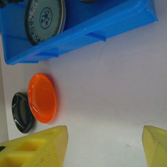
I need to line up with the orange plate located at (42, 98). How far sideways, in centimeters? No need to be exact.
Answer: left 19 centimetres
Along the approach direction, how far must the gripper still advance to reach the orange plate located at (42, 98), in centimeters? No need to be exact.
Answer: 28 centimetres
